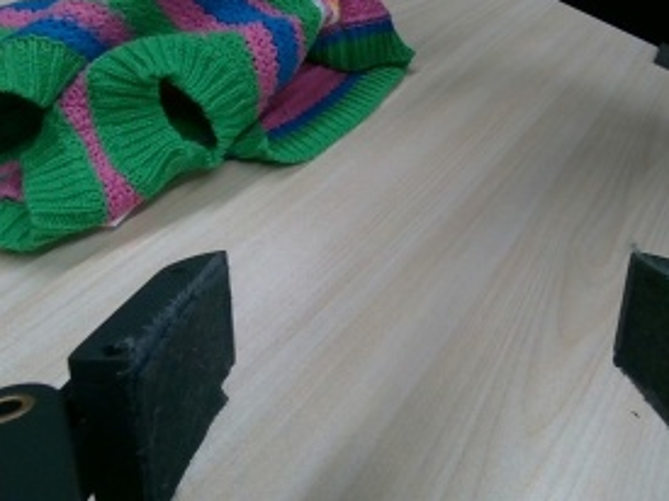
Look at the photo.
checking depth order, the sweater at 120,79 or point 473,117 nearer the camera?
Answer: The sweater at 120,79
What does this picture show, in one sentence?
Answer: A gripper's two dark jaws are open above a pale wood-grain surface, with a green, pink and blue striped knitted garment lying crumpled beyond them.
What's the depth of point 117,205 in this frame? Use centimeters.
Answer: ~18.4 cm
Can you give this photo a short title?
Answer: Striped knitwear on a wooden surface
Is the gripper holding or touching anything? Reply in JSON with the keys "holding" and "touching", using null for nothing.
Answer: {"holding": null, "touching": null}
